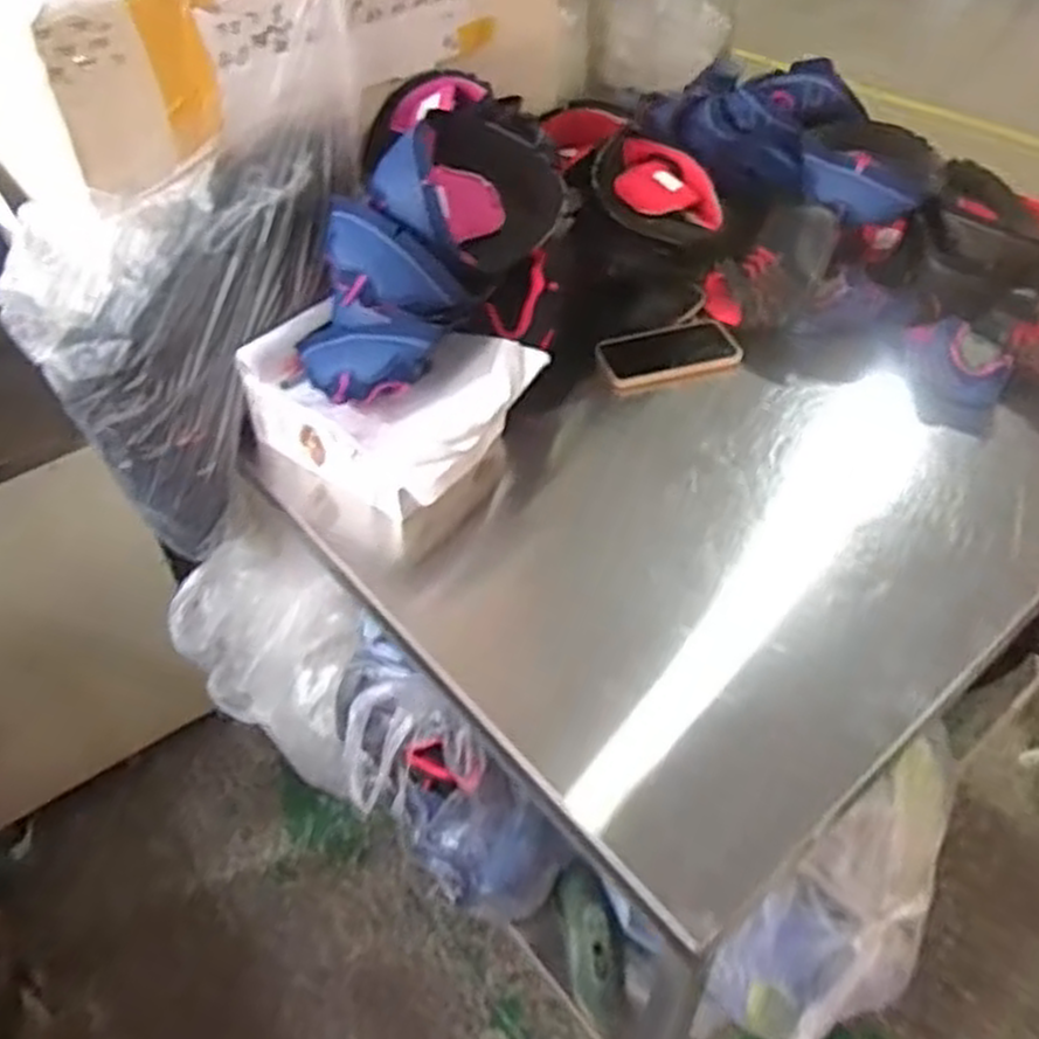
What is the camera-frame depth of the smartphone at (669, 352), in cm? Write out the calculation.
Edge pixels: (601, 373), (736, 339)
Physical size parallel to the image plane ≈ 16.8 cm
Size in pixels = √((736 − 601)² + (373 − 339)²) = 139 px
Focal length ≈ 920 px
Distance from the camera = focal length × physical size / size in pixels = 920 × 16.8 / 139 = 111.2 cm
